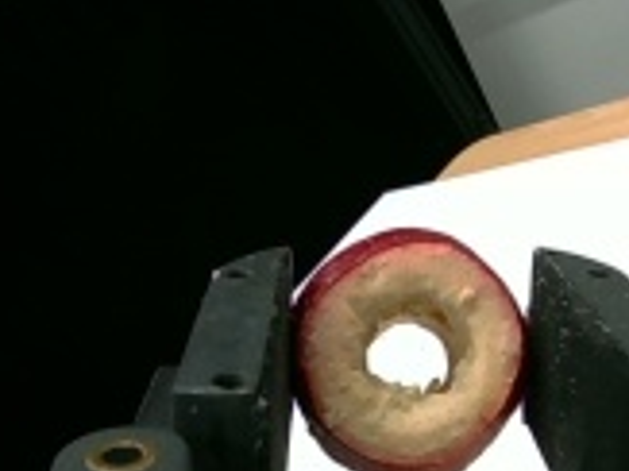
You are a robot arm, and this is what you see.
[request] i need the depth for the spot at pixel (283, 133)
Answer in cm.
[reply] 140.6 cm
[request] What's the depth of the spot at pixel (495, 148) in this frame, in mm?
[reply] 603 mm
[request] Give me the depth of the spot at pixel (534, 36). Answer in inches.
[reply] 65.2 in
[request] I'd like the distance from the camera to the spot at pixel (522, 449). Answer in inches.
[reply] 11.7 in
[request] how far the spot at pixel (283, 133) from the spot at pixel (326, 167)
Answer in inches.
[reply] 3.8 in
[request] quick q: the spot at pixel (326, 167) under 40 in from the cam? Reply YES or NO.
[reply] NO
